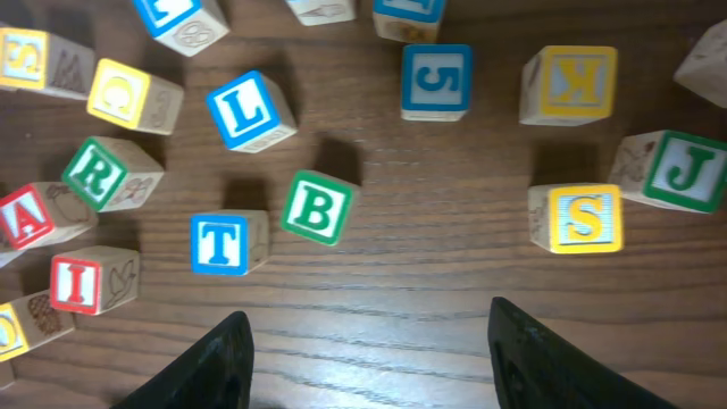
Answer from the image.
Quick check: fingertips to the yellow cube near x=569, y=74, along the approach axis, how far in millimeters? A rough figure will do.

97 mm

Identify whether the end effector should move up or down in the wrist image to point at the yellow cube near x=569, y=74.

up

Would a 70 mm advance of the TCP along its approach vector fall short of the green-topped cube near x=322, y=197? (yes/no)

yes

Estimate how far the green-topped cube near x=322, y=197 sits to the left or right of the gripper tips. Answer in millimeters. A rough figure will do.

left by 19 mm

